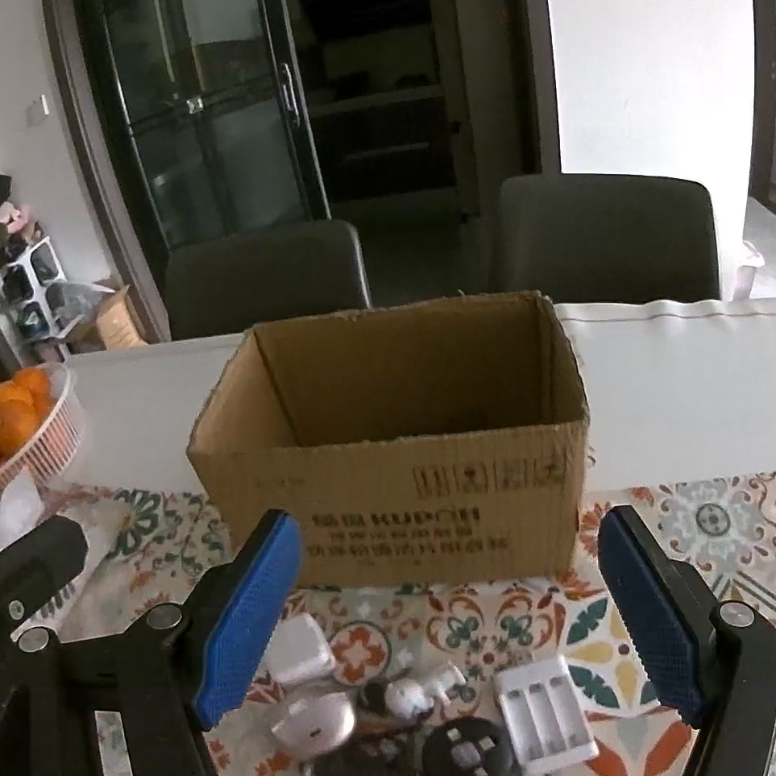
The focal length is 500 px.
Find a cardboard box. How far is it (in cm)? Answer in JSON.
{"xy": [392, 459], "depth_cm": 25.5}
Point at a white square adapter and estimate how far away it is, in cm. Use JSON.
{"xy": [300, 660], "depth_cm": 28.0}
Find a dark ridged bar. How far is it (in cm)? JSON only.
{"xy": [363, 773], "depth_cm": 22.0}
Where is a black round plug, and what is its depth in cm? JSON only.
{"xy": [468, 761], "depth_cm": 22.2}
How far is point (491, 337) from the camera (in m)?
0.378
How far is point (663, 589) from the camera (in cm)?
8.2
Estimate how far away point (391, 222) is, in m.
2.920
